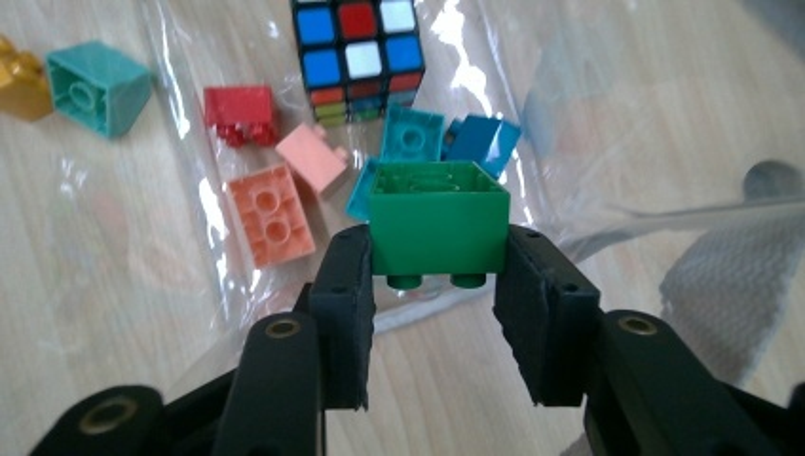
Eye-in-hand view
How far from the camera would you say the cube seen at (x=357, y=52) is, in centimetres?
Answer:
It's about 18.2 centimetres away.
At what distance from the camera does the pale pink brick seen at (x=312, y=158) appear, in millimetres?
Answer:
Its depth is about 202 millimetres.
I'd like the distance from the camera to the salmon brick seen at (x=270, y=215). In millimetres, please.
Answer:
Roughly 208 millimetres.
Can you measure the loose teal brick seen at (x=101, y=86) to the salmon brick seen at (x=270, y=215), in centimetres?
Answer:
Straight line: 9.9 centimetres.
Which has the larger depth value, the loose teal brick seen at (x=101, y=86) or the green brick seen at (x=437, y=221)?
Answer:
The loose teal brick sits farther back.
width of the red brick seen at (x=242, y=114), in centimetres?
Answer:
Roughly 3.2 centimetres.
